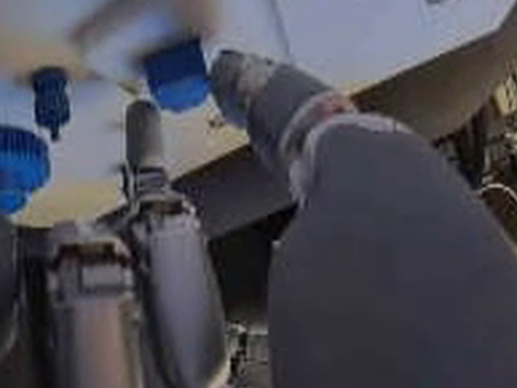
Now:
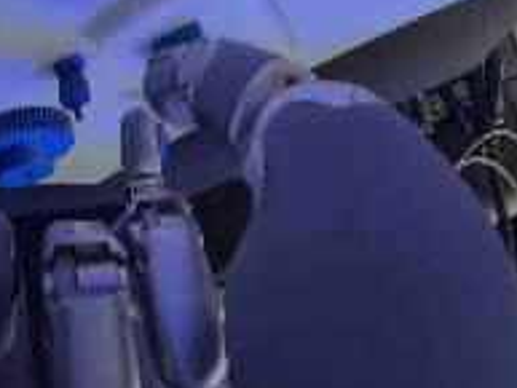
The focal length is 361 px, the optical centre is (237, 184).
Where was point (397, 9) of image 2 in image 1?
[400, 51]
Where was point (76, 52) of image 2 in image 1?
[57, 62]
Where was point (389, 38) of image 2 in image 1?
[387, 87]
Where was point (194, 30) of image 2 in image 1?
[195, 48]
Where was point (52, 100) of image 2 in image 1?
[26, 119]
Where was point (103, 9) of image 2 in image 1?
[93, 10]
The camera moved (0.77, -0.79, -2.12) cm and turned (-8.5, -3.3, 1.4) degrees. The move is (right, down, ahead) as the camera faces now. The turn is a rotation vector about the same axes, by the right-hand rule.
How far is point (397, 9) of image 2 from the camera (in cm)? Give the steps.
In image 1: (400, 51)
Lens distortion: too large to triangulate
Estimated depth ≈ 20.7 cm
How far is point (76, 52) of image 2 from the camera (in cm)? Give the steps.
In image 1: (57, 62)
Lens distortion: too large to triangulate
Estimated depth ≈ 14.1 cm
